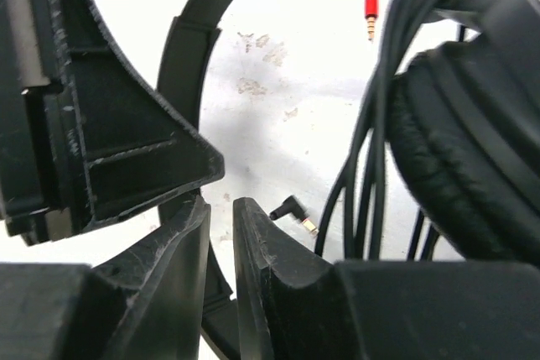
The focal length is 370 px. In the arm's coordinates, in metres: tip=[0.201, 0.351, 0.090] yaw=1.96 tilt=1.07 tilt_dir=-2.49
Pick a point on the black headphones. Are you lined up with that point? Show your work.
Black headphones: at (485, 125)
Spot straight below the gripper: (281, 204)
Offset right in the image ≈ 0.084 m
Offset up in the image ≈ 0.013 m
Image right, in the arm's axes = (cos(yaw), sin(yaw)) = (cos(1.96), sin(1.96)) = (-0.379, 0.925)
Image up, in the arm's axes = (-sin(yaw), cos(yaw)) = (-0.925, -0.379)
Move = offset right · image right + offset up · image up = 0.084 · (-0.379, 0.925) + 0.013 · (-0.925, -0.379) = (-0.044, 0.073) m
New position = tip + move = (0.201, 0.351) + (-0.044, 0.073) = (0.157, 0.424) m
Length of the move = √((-0.044)² + 0.073²) = 0.085 m
Lined up (within 0.02 m)? 0.085 ≥ 0.02, so no
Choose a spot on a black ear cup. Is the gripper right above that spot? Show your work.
Black ear cup: at (485, 217)
Spot straight below the gripper: (281, 204)
Offset right in the image ≈ 0.083 m
Offset up in the image ≈ -0.005 m
Image right, in the arm's axes = (cos(yaw), sin(yaw)) = (cos(1.96), sin(1.96)) = (-0.379, 0.925)
Image up, in the arm's axes = (-sin(yaw), cos(yaw)) = (-0.925, -0.379)
Move = offset right · image right + offset up · image up = 0.083 · (-0.379, 0.925) + (-0.005) · (-0.925, -0.379) = (-0.027, 0.079) m
New position = tip + move = (0.201, 0.351) + (-0.027, 0.079) = (0.174, 0.430) m
Length of the move = √((-0.027)² + 0.079²) = 0.083 m
Lined up (within 0.02 m)? 0.083 ≥ 0.02, so no
